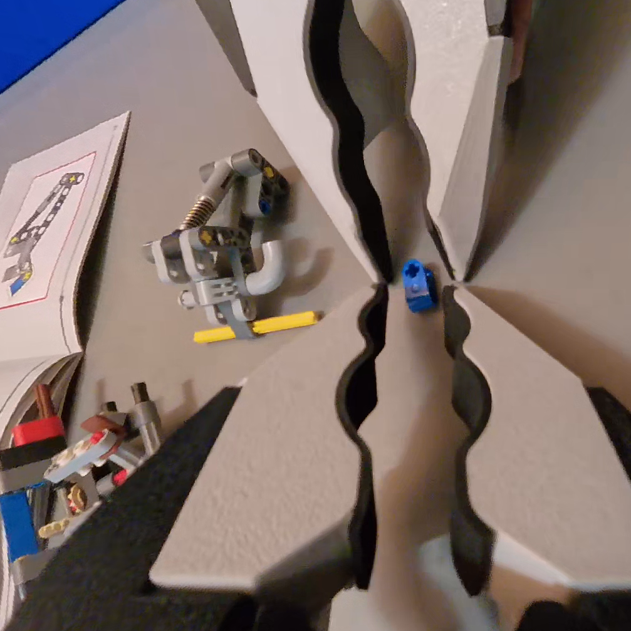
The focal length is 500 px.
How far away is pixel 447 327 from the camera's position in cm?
12.3

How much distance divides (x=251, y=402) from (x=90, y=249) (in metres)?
0.215

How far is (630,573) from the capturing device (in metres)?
0.056

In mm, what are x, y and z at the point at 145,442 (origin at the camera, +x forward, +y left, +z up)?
(187, 55, -45)

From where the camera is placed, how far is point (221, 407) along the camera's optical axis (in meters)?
0.096

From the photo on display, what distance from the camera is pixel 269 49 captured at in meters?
0.144

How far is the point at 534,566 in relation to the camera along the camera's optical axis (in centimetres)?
5.9

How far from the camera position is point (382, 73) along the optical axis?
0.181 meters

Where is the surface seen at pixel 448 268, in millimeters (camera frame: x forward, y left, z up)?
(149, -42, 14)

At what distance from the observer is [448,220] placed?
0.137 meters

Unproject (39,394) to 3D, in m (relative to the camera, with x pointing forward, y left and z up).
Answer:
(0.226, 0.105, -0.033)

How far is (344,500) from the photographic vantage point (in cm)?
7.3

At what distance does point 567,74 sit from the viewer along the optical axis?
0.153m

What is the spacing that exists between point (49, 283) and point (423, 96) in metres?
0.212
